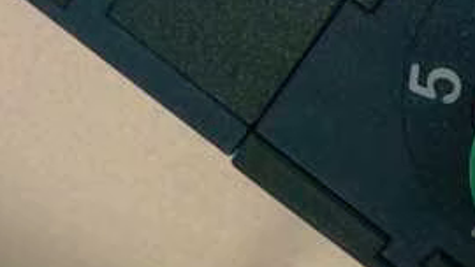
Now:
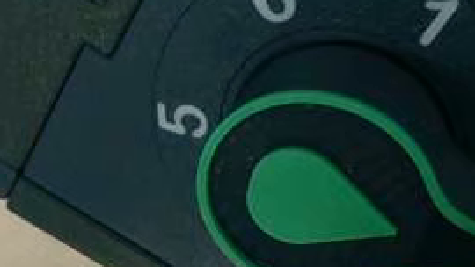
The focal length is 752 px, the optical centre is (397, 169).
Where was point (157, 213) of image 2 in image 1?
[387, 180]
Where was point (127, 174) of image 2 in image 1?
[364, 137]
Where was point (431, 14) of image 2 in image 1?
out of view
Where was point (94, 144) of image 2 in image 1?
[335, 104]
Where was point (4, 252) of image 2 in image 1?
[165, 220]
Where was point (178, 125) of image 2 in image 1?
[430, 89]
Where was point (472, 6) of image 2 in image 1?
out of view
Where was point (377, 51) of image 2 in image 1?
out of view
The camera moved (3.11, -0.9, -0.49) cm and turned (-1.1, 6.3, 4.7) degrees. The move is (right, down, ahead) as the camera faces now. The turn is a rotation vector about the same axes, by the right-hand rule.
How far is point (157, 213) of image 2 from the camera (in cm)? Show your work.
Same point in image 1: (387, 180)
Lens distortion: small
Corrected for the turn = (387, 180) rotated by (1.1, -6.3, -4.7) degrees = (304, 170)
Parallax in x = 304 - 157 = 147 px
Pixels from centre = 304 - 397 = -93 px
Depth = (focal length * move right - pixels from centre * move ahead) / parallax = (752 * 3.11 - (-93) * (-0.49)) / 147 = (2338.72 - 45.57) / 147 = 2293.15 / 147 = 15.6 cm
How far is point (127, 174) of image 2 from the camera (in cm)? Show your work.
Same point in image 1: (364, 137)
Lens distortion: small
Corrected for the turn = (364, 137) rotated by (1.1, -6.3, -4.7) degrees = (277, 128)
Parallax in x = 277 - 127 = 150 px
Pixels from centre = 277 - 397 = -120 px
Depth = (focal length * move right - pixels from centre * move ahead) / parallax = (752 * 3.11 - (-120) * (-0.49)) / 150 = (2338.72 - 58.8) / 150 = 2279.92 / 150 = 15.2 cm
